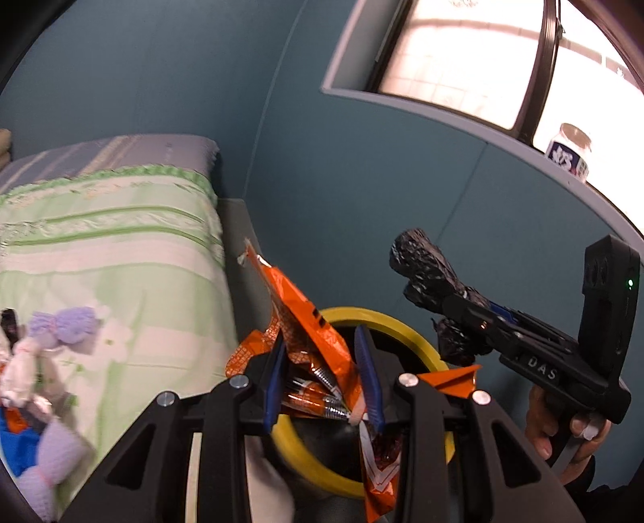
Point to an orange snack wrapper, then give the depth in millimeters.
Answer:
(298, 318), 96 millimeters

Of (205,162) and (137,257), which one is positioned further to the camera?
(205,162)

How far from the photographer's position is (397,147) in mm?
455

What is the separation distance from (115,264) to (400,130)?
598 mm

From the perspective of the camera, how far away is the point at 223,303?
1.313 feet

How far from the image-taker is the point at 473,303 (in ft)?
0.51

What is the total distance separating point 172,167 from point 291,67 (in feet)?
2.86

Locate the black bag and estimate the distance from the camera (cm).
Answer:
(431, 270), 17.7 cm

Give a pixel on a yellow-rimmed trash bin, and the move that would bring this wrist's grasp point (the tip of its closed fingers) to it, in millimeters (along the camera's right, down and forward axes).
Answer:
(403, 326), offset (129, 49, 241)

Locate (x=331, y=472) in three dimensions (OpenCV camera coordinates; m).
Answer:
(0.009, 0.192, 0.182)

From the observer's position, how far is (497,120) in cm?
38.4

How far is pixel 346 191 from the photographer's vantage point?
0.62 meters

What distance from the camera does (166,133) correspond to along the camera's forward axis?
3.749 feet

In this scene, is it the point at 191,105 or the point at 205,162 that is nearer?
the point at 205,162

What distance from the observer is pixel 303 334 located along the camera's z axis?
0.10 metres

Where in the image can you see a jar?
[570,151]

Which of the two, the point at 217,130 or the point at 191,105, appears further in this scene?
the point at 217,130

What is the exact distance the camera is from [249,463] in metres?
0.20

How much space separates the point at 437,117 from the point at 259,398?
495 mm

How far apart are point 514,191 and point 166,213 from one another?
0.63 meters

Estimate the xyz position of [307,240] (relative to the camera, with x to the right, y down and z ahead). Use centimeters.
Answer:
(-4.9, -10.9, 82.5)
